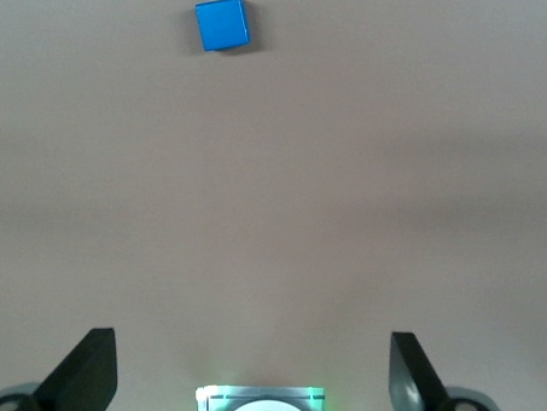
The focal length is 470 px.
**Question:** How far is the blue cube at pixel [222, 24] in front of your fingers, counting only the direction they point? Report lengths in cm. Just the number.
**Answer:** 36

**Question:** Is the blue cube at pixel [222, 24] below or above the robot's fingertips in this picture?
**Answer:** above

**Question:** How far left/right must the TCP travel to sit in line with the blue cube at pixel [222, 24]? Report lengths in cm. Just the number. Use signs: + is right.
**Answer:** -6

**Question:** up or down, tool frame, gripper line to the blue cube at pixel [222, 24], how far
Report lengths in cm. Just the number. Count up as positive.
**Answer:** +18

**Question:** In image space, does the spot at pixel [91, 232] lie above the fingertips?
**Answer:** yes

